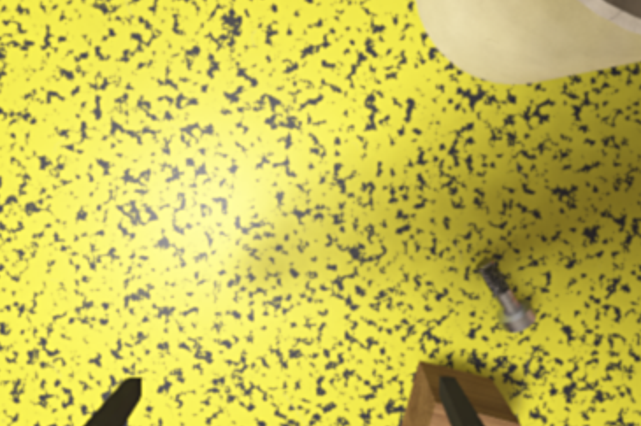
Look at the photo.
Which one's closer to my fingers, the bolt or the block seen at (432, 425)? -> the block
Where does the surface at (187, 246) sit laterally compared with the fingertips? -> left by 4.9 cm
What's the approach-axis offset to the surface at (187, 246) from the fingertips? -> 7.0 cm
Does pointing the jaws straight at the surface at (187, 246) require an upward or a downward shift in the gripper camera image? -> up
